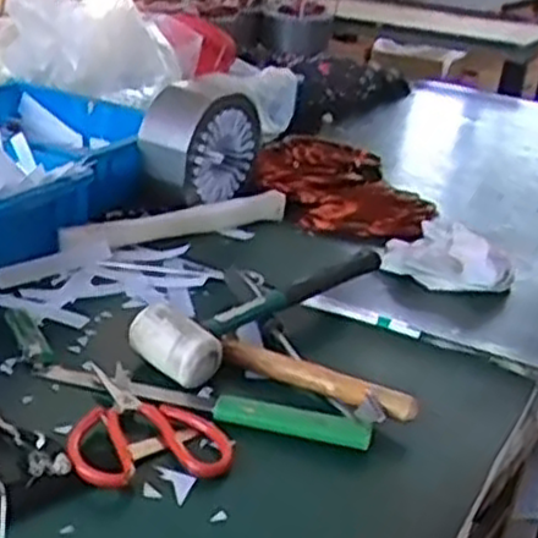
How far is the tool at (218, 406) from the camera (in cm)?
68.7
